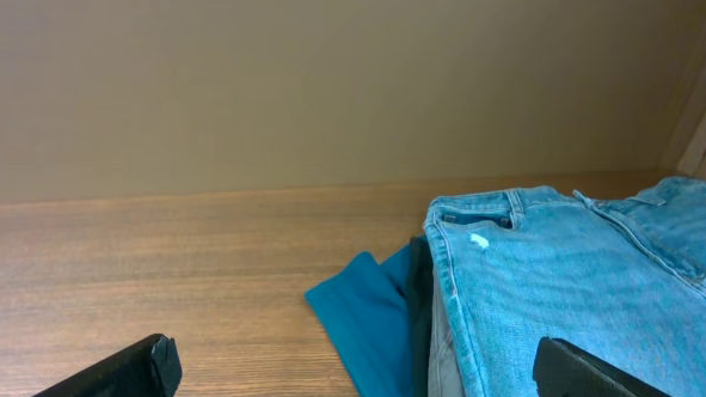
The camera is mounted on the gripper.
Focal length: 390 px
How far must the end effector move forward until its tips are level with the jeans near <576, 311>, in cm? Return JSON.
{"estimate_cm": 17.2}

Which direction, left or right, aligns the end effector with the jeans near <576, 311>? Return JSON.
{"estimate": "right"}

